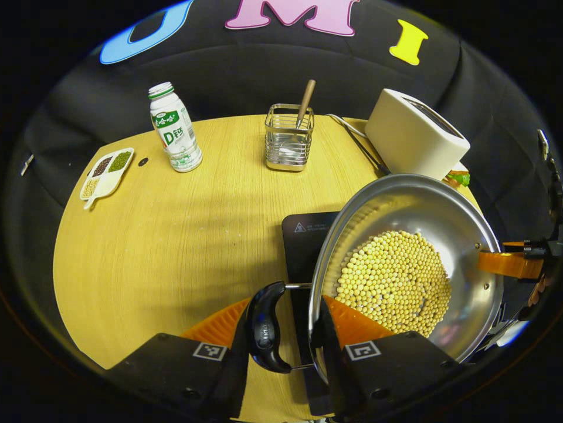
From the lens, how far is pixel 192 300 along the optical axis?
0.20 metres

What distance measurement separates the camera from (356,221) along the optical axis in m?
0.18

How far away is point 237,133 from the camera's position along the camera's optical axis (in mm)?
402

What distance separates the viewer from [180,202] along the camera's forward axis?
11.28 inches

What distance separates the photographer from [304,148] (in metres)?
0.29

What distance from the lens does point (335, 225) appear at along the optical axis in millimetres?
132

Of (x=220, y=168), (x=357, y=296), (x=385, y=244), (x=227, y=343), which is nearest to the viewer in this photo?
(x=227, y=343)

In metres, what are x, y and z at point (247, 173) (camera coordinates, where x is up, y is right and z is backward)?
(0.078, -0.060, -0.326)

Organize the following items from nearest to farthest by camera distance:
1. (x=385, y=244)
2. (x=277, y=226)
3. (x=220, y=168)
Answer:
(x=385, y=244) → (x=277, y=226) → (x=220, y=168)

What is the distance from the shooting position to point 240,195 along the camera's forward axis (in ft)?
0.97

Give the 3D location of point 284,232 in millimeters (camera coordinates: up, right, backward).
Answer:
(-27, 3, -207)

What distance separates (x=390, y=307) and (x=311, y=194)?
0.729ft

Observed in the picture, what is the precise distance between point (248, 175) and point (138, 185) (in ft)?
0.79

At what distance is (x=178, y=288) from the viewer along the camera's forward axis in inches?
8.18

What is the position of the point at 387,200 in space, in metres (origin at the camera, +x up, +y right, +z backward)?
(0.015, 0.115, -0.180)

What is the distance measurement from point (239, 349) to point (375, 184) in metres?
0.18

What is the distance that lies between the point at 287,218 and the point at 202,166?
0.745 feet

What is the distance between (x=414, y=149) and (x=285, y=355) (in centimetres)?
40.5

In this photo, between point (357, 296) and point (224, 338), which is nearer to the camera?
point (224, 338)

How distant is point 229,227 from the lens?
26.4 cm

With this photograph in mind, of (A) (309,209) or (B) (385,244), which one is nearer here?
(B) (385,244)

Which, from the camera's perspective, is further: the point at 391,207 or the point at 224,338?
the point at 391,207

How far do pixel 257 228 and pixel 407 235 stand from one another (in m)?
0.21
